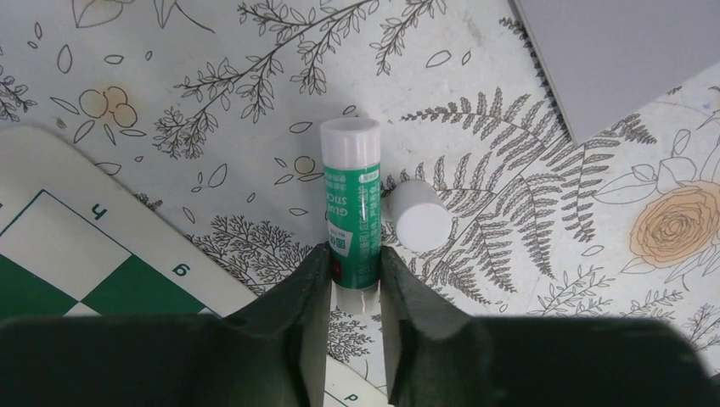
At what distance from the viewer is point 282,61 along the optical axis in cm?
11.8

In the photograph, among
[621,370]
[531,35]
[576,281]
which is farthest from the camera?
[576,281]

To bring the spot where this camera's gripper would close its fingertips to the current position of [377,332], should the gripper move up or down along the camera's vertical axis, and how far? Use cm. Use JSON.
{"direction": "down", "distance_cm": 4.1}

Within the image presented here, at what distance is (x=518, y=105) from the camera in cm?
12.8

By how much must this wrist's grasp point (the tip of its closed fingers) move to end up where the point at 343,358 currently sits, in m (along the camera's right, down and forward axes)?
(-0.007, 0.056, 0.030)

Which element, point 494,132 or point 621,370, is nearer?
point 621,370

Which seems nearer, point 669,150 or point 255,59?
point 255,59

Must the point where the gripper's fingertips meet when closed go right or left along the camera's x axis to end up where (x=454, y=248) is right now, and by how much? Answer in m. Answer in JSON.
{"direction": "right", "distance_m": 0.041}

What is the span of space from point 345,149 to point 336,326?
0.302 ft

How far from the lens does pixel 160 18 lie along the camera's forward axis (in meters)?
0.110

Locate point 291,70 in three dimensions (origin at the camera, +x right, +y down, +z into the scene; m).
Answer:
(-0.023, -0.045, 0.119)

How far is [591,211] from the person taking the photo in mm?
149

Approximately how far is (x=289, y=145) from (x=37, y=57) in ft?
0.266

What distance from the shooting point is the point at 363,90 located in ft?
0.404

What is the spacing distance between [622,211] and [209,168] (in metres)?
0.166

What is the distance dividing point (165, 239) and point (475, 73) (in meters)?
0.131

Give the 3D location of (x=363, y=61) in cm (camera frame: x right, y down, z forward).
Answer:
(0.1, -4.8, 11.9)

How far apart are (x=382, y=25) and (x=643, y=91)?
96 mm

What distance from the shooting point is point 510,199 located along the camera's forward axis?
5.71 inches

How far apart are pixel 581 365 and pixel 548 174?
125mm

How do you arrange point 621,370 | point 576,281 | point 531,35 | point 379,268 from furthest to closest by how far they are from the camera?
1. point 576,281
2. point 379,268
3. point 531,35
4. point 621,370

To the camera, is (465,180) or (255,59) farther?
(465,180)

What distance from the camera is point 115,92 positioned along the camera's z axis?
0.119 m

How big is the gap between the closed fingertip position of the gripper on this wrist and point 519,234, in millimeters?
69

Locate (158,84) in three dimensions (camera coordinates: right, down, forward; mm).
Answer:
(-67, -40, 118)

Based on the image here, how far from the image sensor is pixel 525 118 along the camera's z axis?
0.130 meters

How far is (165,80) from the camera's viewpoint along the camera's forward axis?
0.118m
